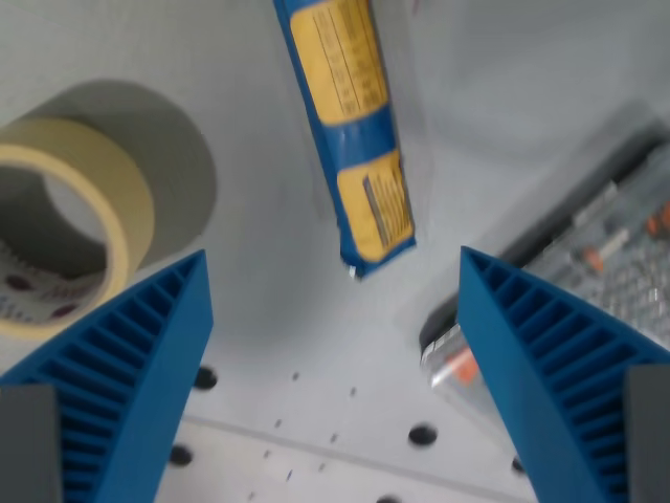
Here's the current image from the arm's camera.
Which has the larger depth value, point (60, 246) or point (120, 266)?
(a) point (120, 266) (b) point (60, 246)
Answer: (b) point (60, 246)
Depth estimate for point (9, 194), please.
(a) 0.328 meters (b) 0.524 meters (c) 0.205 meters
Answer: (a) 0.328 meters
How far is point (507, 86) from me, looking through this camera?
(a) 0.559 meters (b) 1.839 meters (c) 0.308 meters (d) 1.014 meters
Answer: (c) 0.308 meters
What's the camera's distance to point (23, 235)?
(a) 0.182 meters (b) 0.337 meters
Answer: (b) 0.337 meters
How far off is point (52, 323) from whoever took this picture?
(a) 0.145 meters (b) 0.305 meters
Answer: (b) 0.305 meters
